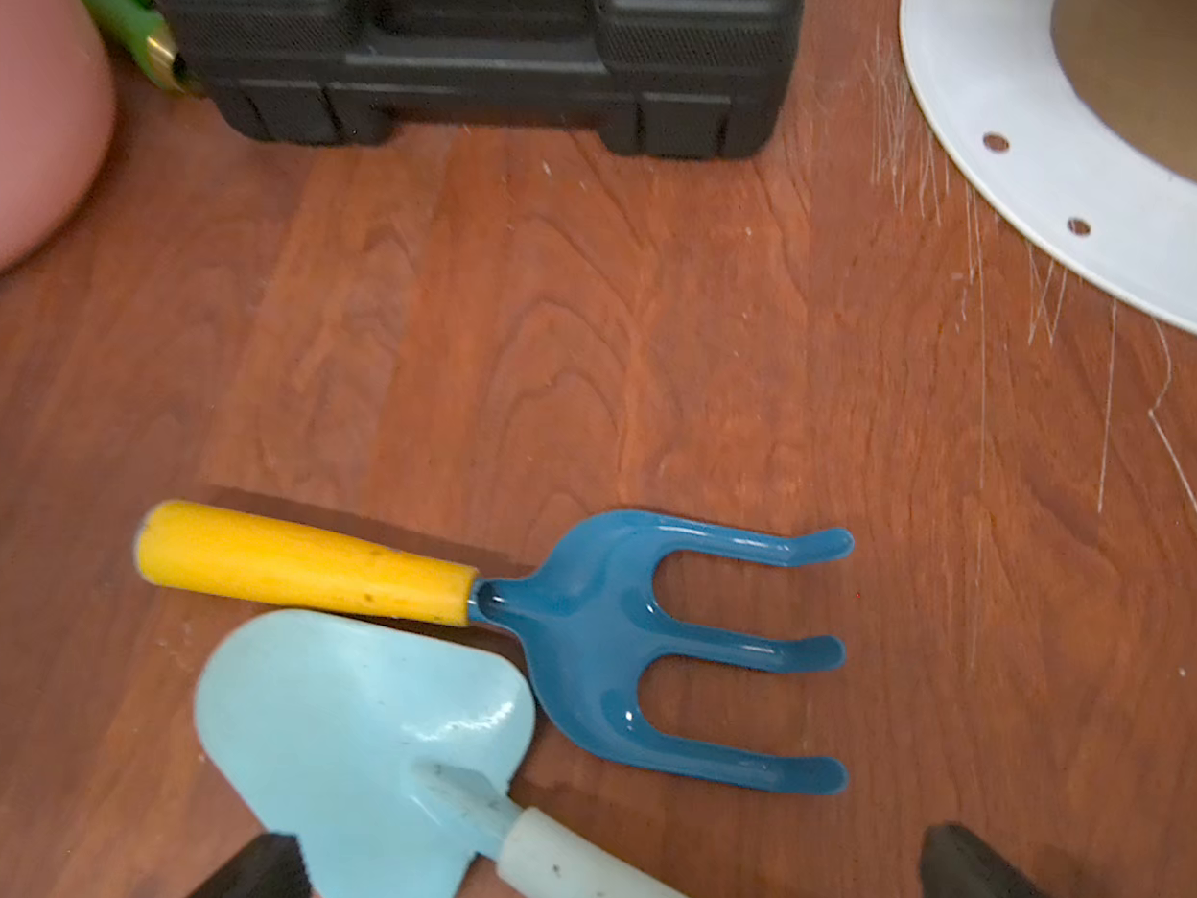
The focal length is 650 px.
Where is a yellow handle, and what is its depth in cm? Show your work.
Location: (200, 549)
Opposite edges: (138, 537), (469, 595)
Span in the image = sqrt((469 - 138)**2 + (595 - 537)**2) = 336 px
True span ~ 10.1 cm
Depth = focal length * true span / span in the image = 650 * 10.1 / 336 = 19.5 cm
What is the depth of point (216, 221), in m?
0.27
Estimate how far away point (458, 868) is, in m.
0.18
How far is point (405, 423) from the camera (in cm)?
23.3
